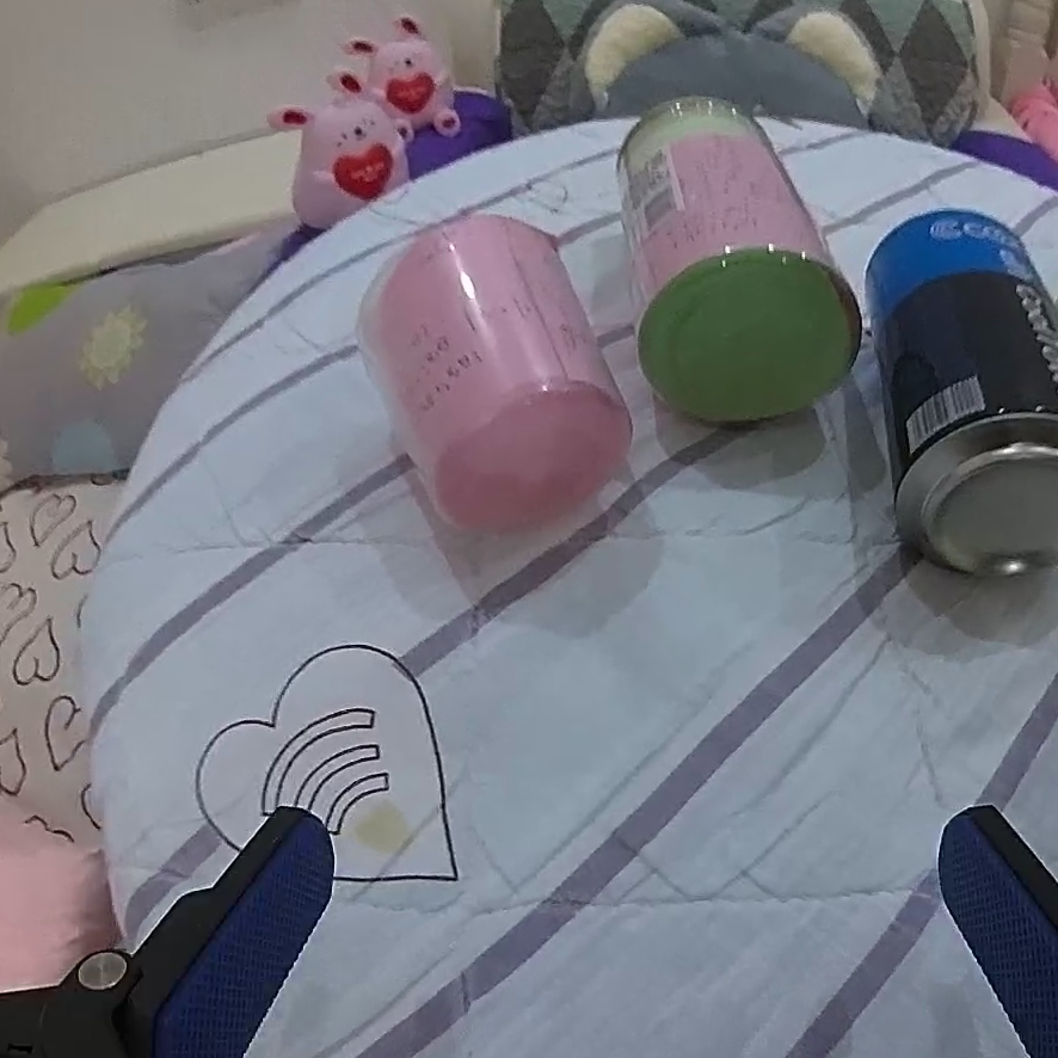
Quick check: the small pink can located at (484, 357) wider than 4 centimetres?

Yep

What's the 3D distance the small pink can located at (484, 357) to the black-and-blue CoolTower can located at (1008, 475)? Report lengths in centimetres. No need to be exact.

Roughly 13 centimetres

